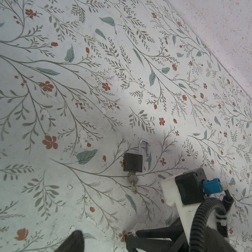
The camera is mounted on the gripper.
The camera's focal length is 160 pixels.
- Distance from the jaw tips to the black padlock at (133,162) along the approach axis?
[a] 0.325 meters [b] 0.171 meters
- b
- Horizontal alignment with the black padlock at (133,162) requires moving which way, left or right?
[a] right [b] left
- b
